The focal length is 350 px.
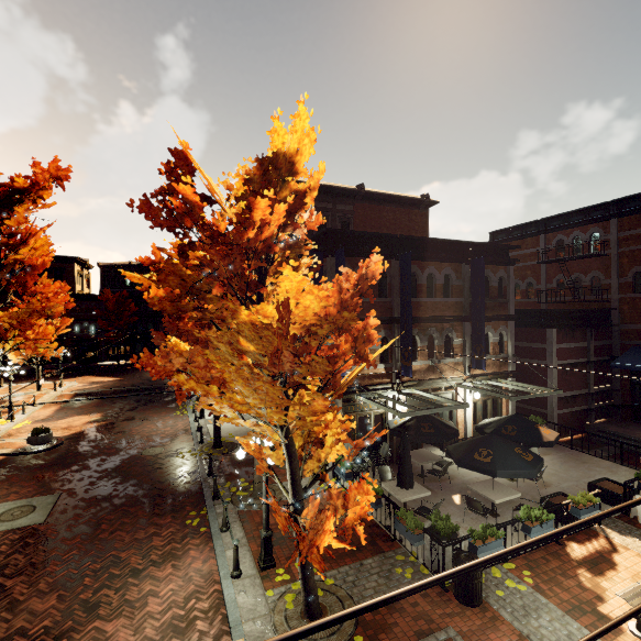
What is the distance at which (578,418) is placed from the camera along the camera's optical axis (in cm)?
1870

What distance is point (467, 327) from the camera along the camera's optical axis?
1668 cm

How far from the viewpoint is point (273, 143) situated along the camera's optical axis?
6.66 m

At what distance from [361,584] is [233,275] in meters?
7.89

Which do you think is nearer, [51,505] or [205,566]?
[205,566]

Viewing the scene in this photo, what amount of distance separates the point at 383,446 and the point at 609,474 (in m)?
8.92

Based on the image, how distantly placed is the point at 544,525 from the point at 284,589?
6863 millimetres

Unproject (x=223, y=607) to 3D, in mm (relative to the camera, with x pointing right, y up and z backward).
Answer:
(-2196, -6495, -8121)

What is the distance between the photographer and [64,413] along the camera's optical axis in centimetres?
2421

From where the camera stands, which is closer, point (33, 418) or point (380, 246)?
point (380, 246)

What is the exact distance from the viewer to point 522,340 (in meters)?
19.2

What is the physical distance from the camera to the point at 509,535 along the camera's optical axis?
33.9 feet

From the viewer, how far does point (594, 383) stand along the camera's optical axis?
19196 mm

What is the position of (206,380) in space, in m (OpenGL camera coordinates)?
(-2.21, -1.16, -6.82)

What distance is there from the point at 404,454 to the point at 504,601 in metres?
4.12

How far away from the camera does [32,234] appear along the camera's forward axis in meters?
21.8

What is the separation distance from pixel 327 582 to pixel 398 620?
1.81m

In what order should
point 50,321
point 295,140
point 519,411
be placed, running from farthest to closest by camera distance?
point 50,321
point 519,411
point 295,140

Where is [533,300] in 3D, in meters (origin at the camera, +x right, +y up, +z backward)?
(14.34, 1.38, -23.70)

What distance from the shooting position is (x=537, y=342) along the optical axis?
18.5 m

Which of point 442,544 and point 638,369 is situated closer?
point 442,544

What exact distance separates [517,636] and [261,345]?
308 inches

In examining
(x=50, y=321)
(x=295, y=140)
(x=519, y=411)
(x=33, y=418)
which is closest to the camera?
(x=295, y=140)
